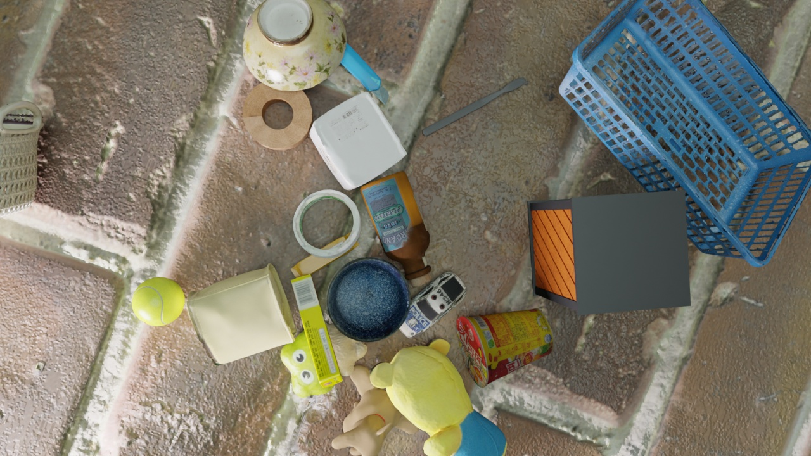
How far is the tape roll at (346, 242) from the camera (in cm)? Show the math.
Opposite edges: (327, 189), (326, 258)
True size ≈ 9.7 cm
Size in pixels = √((327 - 326)² + (258 - 189)²) = 69 px
Focal length ≈ 580 px
Distance from the camera = focal length · true size / size in pixels = 580 · 9.7 / 69 = 81.5 cm
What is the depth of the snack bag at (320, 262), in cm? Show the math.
Opposite edges: (296, 277), (356, 241)
True size ≈ 9.9 cm
Size in pixels = √((356 - 296)² + (277 - 241)²) = 70 px
Distance from the camera = focal length · true size / size in pixels = 580 · 9.9 / 70 = 82.0 cm
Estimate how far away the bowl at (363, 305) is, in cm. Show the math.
Opposite edges: (366, 257), (366, 342)
True size ≈ 11.8 cm
Size in pixels = 342 - 257 = 85 px
Distance from the camera = focal length · true size / size in pixels = 580 · 11.8 / 85 = 80.5 cm
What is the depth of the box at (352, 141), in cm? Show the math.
Opposite edges: (334, 107), (378, 176)
True size ≈ 11.4 cm
Size in pixels = √((378 - 334)² + (176 - 107)²) = 82 px
Distance from the camera = focal length · true size / size in pixels = 580 · 11.4 / 82 = 80.6 cm
